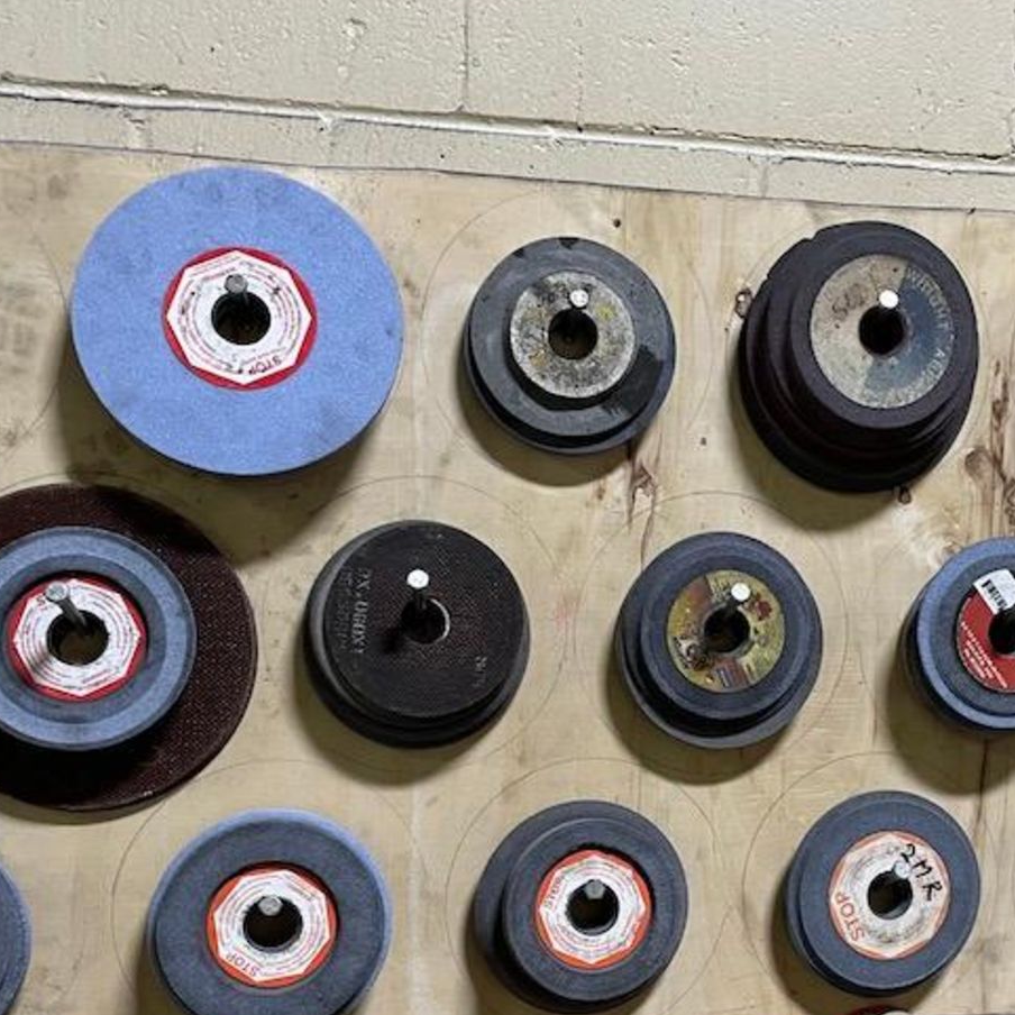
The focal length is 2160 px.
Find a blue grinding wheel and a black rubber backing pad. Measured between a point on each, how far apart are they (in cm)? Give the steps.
Blue grinding wheel: pixel (238, 321), depth ≈ 129.2 cm
Black rubber backing pad: pixel (102, 766), depth ≈ 131.1 cm
Gap across the image ≈ 28.1 cm
Depth gap = 131.1 - 129.2 = 1.9 cm
Straight-line distance = √(gap across the image² + depth gap²) = √(28.1² + 1.9²) = 28.2 cm
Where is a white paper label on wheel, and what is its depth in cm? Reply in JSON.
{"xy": [240, 317], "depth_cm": 129.2}
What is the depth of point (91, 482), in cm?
131.4
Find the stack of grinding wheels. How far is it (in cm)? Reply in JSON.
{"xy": [861, 356], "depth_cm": 136.9}
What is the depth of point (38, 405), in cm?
130.6
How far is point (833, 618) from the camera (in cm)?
142.8
